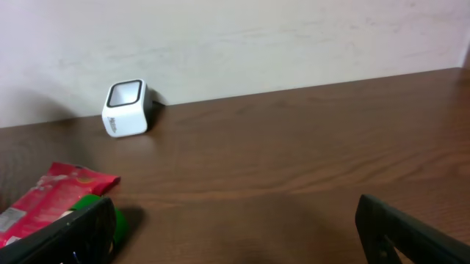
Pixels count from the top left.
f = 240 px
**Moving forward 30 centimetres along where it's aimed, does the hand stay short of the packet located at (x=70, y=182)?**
nope

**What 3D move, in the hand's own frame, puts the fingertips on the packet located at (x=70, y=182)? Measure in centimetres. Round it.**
left: 24 centimetres, down: 14 centimetres, forward: 21 centimetres

